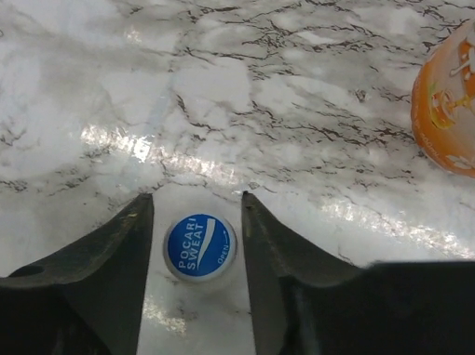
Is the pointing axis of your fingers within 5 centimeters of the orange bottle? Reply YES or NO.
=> NO.
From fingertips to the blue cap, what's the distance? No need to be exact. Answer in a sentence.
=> The distance separating the blue cap from the fingertips is 2 centimeters.
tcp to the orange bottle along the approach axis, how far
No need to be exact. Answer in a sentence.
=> Along the gripper's pointing direction, the orange bottle lies ahead of the fingertips by 2 centimeters.
